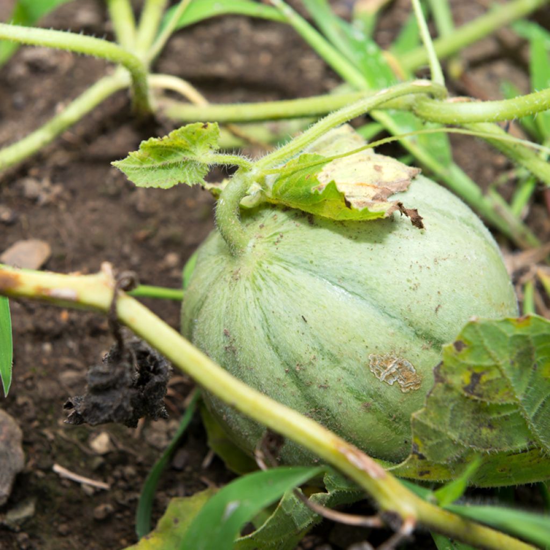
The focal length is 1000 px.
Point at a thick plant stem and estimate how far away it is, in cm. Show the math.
Position in the image: (260, 108)
Edges: (166, 115), (372, 93)
Apparent size = sqrt((372 - 166)^2 + (115 - 93)^2) = 207 px
Actual size ≈ 10.6 cm
Distance from the camera = focal length * actual size / apparent size = 1000 * 10.6 / 207 = 51.2 cm
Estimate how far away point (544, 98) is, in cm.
41.5
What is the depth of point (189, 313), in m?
0.412
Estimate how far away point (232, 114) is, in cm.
51.9
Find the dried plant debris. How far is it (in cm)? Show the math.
Position in the image: (122, 388)
Edges: (66, 421), (166, 361)
Apparent size = sqrt((166 - 66)^2 + (421 - 361)^2) = 117 px
Actual size ≈ 4.1 cm
Distance from the camera = focal length * actual size / apparent size = 1000 * 4.1 / 117 = 35.0 cm
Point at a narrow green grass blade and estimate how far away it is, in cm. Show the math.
Position in the image: (158, 472)
Edges: (136, 533), (197, 391)
Apparent size = sqrt((197 - 136)^2 + (533 - 391)^2) = 155 px
Actual size ≈ 6.7 cm
Distance from the camera = focal length * actual size / apparent size = 1000 * 6.7 / 155 = 43.2 cm
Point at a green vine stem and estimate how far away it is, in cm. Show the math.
Position in the image: (291, 150)
Edges: (215, 219), (427, 80)
Apparent size = sqrt((427 - 215)^2 + (219 - 80)^2) = 254 px
Actual size ≈ 9.8 cm
Distance from the camera = focal length * actual size / apparent size = 1000 * 9.8 / 254 = 38.6 cm
